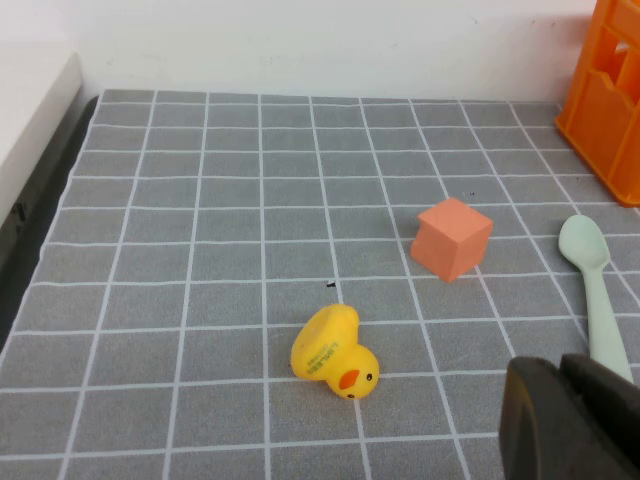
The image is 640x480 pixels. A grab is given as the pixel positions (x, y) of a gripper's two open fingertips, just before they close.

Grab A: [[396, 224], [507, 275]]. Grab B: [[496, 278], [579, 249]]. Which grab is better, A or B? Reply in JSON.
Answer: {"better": "A", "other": "misses"}

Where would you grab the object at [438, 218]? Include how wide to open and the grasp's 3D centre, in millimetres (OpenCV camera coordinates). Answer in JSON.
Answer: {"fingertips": [[404, 221], [496, 283]], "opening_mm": 86, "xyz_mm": [94, 1, 436]}

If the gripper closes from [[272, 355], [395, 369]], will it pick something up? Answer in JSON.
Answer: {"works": true}

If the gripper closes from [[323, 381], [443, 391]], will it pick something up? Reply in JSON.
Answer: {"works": false, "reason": "finger_hits_object"}

